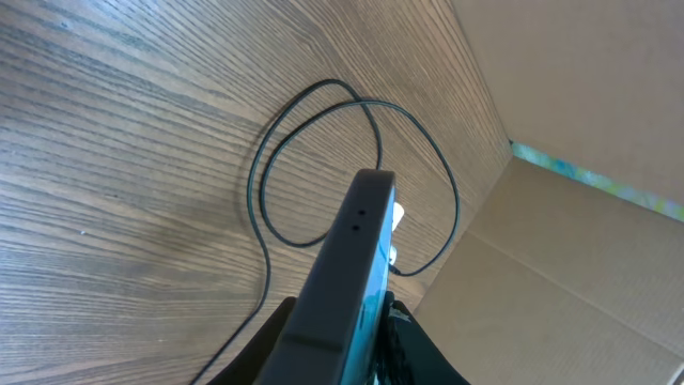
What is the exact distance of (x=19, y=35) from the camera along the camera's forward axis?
0.672 ft

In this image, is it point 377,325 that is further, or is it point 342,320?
point 377,325

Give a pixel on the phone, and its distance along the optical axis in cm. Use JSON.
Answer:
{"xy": [353, 257], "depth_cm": 7.8}

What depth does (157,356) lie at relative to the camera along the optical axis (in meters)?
0.380

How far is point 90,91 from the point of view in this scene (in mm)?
238

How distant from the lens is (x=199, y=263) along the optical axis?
363 mm

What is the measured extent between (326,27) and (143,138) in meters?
0.197

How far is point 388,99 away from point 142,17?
28.8 centimetres

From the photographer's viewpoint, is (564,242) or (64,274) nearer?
(64,274)

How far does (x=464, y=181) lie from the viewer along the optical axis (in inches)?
28.03

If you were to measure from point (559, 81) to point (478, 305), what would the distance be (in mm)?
509

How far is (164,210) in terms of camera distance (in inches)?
12.24

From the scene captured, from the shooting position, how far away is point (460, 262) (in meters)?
0.831

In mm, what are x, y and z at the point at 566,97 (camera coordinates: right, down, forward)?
(325, -138, 499)

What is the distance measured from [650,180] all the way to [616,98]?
234 mm

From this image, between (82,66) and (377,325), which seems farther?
(82,66)

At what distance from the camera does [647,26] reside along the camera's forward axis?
325 mm

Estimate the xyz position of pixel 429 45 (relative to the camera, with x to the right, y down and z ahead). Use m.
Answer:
(0.113, -0.193, 0.454)
